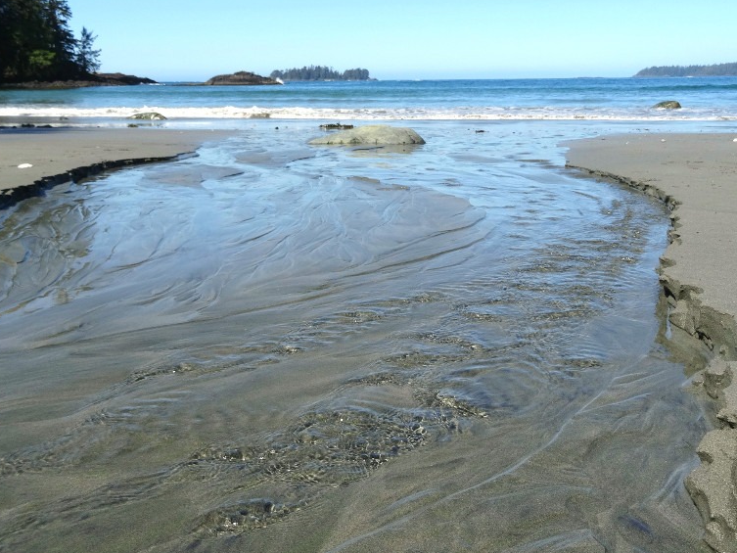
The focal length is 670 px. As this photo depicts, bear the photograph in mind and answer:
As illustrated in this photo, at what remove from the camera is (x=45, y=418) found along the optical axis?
8.64 feet

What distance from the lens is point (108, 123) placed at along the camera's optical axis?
2016 cm

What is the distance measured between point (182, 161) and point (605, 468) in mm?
9491

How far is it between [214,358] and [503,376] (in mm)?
1329

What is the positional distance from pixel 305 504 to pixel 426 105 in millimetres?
30288

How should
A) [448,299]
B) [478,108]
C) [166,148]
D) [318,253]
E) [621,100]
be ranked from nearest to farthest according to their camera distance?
[448,299]
[318,253]
[166,148]
[478,108]
[621,100]

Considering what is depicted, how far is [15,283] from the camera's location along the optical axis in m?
4.50

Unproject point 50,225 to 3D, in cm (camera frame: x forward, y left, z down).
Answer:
(608, 283, -46)

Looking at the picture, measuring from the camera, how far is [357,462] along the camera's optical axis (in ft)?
7.45

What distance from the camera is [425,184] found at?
26.8 feet

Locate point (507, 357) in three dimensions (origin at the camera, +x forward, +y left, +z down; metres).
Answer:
(3.07, -0.64, 0.37)

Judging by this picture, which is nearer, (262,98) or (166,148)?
(166,148)

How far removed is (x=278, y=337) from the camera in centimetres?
343

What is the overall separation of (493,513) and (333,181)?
6874mm

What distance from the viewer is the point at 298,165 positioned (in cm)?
1017

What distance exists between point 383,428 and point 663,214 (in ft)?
16.0

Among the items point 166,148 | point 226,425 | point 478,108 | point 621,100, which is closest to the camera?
point 226,425

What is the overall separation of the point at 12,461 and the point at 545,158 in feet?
32.0

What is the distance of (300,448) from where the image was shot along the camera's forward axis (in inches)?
92.4

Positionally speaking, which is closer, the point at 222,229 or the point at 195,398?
the point at 195,398

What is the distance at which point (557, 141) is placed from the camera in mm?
13842

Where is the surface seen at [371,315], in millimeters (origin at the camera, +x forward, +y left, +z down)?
(3706, -18, 215)

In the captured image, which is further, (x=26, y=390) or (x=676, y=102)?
(x=676, y=102)
